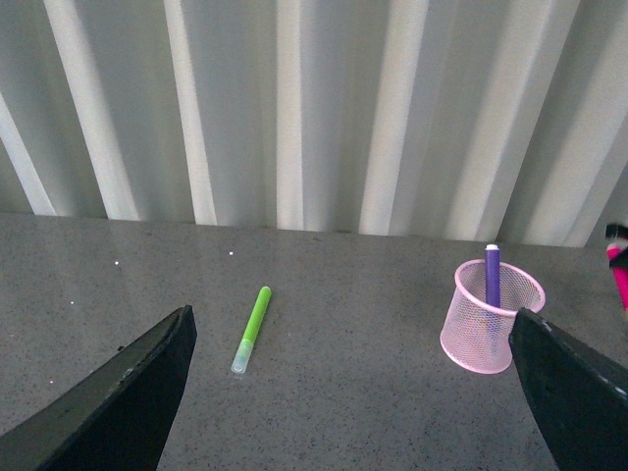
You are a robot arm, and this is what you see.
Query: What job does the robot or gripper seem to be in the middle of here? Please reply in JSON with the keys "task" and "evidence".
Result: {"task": "probably putting markers into a cup", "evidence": "one stick is already standing in the pink cup while a green one still lies on the surface"}
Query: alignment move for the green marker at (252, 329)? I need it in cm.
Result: 8.1 centimetres left, 25.4 centimetres down
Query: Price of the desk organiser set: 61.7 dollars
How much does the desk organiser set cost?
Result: 61.7 dollars
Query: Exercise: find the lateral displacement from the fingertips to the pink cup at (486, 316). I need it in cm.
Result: 16.4 centimetres right
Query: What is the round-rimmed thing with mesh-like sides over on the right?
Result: It looks like a pink mesh cup, the sort used for holding pens.
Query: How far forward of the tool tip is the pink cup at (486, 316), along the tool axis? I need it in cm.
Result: 22.2 centimetres
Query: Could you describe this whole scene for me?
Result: A dark grey speckled surface stretches out in front of a pale grey pleated curtain. A green stick-like object, probably a marker, lies on the left, and a pink mesh cup with a purple stick in it stands on the right. Dark gripper fingers reach in from the lower corners, and something bright pink and black is partly visible at the right edge.
